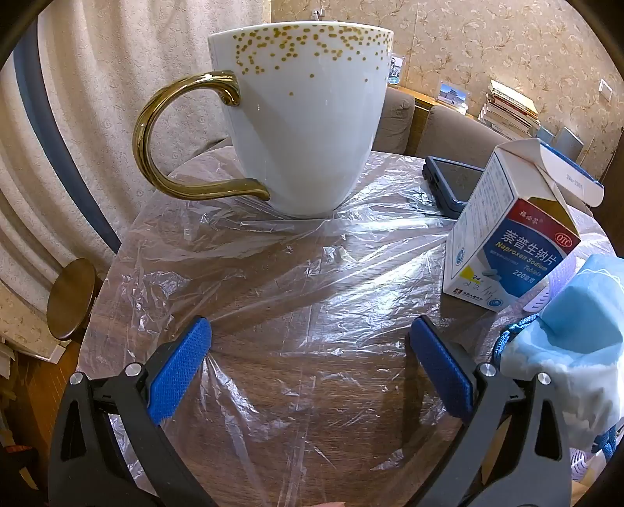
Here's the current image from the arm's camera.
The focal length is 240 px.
Question: Quick one: depth of pixel (430, 249), in cm? Reply in plain English.
Answer: It's about 13.9 centimeters away.

Question: What is the distance between the camera and pixel (459, 283), in cm? Reply in plain English.
Answer: Roughly 10.9 centimeters from the viewpoint.

Question: What depth does the camera see the plastic-covered counter at (312, 273) at, in cm? Reply in plain English. (Use absent if it's out of view.)
Answer: The camera is 12.9 centimeters from the plastic-covered counter at (312, 273).

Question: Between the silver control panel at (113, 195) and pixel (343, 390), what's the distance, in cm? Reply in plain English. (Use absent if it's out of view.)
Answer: absent

